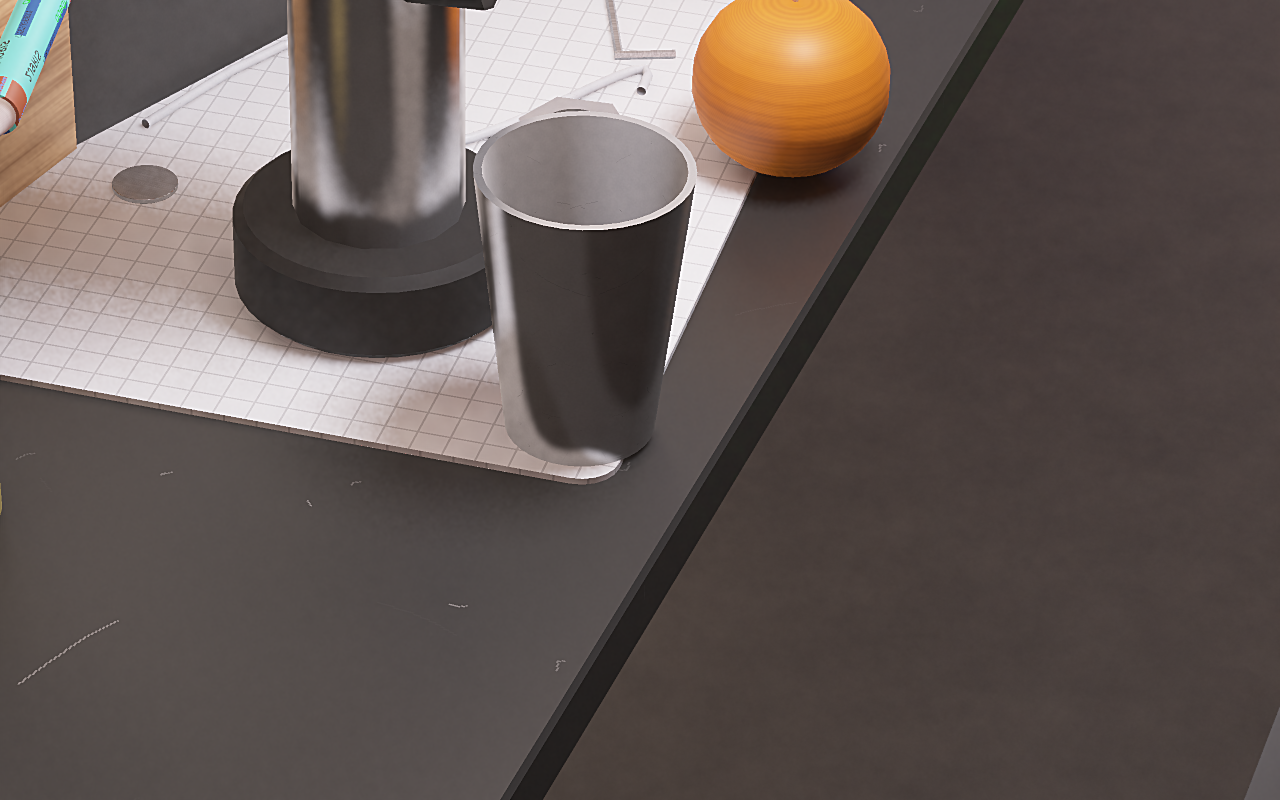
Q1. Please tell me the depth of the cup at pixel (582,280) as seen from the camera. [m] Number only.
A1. 1.37

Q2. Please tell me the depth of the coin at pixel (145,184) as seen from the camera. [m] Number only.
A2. 1.56

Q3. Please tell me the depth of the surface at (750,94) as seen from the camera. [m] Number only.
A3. 1.54

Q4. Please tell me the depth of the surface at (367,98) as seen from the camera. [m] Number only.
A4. 1.43

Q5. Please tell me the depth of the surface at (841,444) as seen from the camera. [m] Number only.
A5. 2.84

